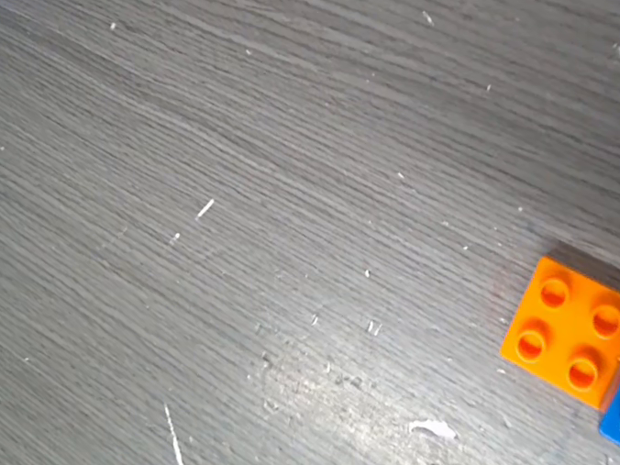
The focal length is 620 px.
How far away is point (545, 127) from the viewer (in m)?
0.182

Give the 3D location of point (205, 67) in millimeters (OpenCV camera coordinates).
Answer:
(-37, -59, 242)

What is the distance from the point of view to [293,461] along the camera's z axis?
0.759ft

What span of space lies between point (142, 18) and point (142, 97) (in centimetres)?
2.9

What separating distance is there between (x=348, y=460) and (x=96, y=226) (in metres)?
0.137

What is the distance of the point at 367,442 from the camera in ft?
0.712

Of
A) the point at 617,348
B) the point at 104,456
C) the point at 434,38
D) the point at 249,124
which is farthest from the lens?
the point at 104,456

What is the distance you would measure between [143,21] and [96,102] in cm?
3.7

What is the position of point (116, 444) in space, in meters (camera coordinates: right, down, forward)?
(-0.076, 0.080, 0.271)

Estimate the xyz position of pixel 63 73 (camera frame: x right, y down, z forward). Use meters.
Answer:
(-0.100, -0.063, 0.276)

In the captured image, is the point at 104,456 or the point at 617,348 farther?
the point at 104,456

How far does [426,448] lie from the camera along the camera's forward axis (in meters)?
0.207

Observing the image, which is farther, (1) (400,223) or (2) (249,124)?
(2) (249,124)

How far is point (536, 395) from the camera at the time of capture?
0.617 feet

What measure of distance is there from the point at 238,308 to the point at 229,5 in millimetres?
106

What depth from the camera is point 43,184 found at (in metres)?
0.285

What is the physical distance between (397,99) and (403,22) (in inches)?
0.95

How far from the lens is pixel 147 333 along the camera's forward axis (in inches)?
10.27

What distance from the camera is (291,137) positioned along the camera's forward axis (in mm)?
225

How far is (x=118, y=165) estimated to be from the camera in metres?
0.264

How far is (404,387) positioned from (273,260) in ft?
0.209

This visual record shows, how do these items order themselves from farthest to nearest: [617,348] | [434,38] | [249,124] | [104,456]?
[104,456] → [249,124] → [434,38] → [617,348]
